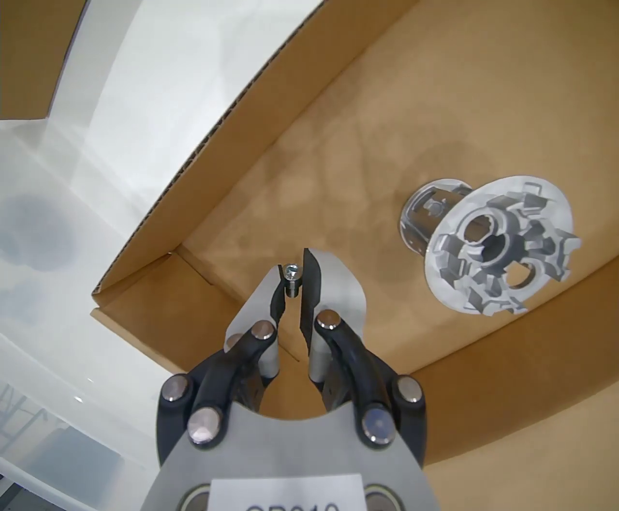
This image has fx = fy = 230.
the short bolt at (291, 278) z distance from camera ... 118 mm
the spot at (76, 205) vs the spot at (170, 74) closest ... the spot at (170, 74)
real distance the short bolt at (291, 278) to the spot at (405, 287) ... 96 mm
depth of the spot at (64, 270) ... 181 mm
camera depth of the spot at (536, 415) ... 122 mm
depth at the spot at (81, 171) ... 145 mm
the spot at (105, 164) depth (from camera) ... 144 mm
